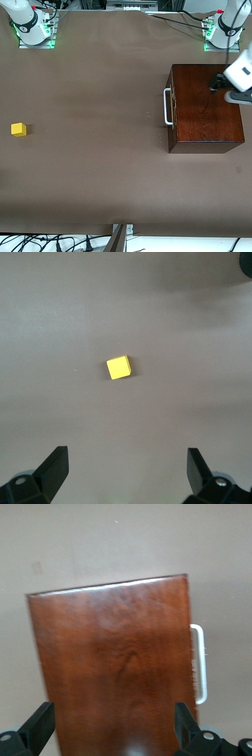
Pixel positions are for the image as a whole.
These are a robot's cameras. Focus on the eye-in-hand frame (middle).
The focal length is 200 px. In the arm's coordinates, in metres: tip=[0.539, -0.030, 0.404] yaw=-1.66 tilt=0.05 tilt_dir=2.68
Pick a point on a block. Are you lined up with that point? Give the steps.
Block: pixel (118, 367)
Where the gripper would land: (140, 376)
Gap right in the image ≈ -0.053 m
Gap up in the image ≈ 0.031 m
Image right, in the arm's axes = (cos(yaw), sin(yaw)) = (cos(-1.66), sin(-1.66)) = (-0.089, -0.996)
Image up, in the arm's axes = (-sin(yaw), cos(yaw)) = (0.996, -0.089)
Move = gap right × image right + gap up × image up = -0.053 × (-0.089, -0.996) + 0.031 × (0.996, -0.089) = (0.036, 0.050) m
New position = tip + move = (0.539, -0.030) + (0.036, 0.050) = (0.575, 0.020) m
Length of the move = √(0.036² + 0.050²) = 0.062 m
Lined up (within 0.02 m)? 0.062 ≥ 0.02, so no
